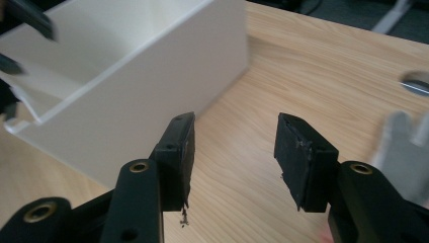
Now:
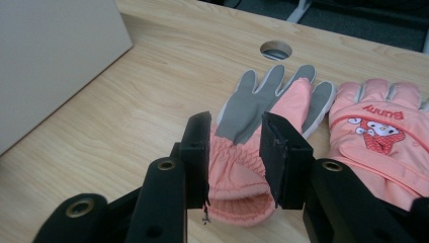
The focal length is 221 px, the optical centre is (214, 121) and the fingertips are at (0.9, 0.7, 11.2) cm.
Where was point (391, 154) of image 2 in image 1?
out of view
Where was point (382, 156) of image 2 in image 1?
out of view
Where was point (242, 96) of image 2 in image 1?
[401, 147]
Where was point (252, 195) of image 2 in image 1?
out of view
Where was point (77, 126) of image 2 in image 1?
[205, 150]
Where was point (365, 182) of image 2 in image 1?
out of view
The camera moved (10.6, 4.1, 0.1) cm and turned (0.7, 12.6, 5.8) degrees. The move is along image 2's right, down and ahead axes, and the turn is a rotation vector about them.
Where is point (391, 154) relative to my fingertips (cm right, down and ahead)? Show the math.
Match in image 1: out of view, so can't triangulate
Depth: about 19.3 cm
Right of the camera: about 15.7 cm
Down from the camera: about 2.9 cm
Offset = (right, down, depth) - fingertips = (15.7, 2.9, 19.3) - (0.9, 0.7, 11.2) = (14.8, 2.2, 8.1) cm
Would the fingertips close on that exact spot? no
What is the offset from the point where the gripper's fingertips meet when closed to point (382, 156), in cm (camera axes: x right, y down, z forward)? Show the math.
Match in image 1: out of view, so can't triangulate
Depth: about 18.6 cm
Right of the camera: about 14.4 cm
Down from the camera: about 3.0 cm
Offset = (right, down, depth) - fingertips = (14.4, 3.0, 18.6) - (0.9, 0.7, 11.2) = (13.5, 2.3, 7.4) cm
Would the fingertips close on that exact spot? no
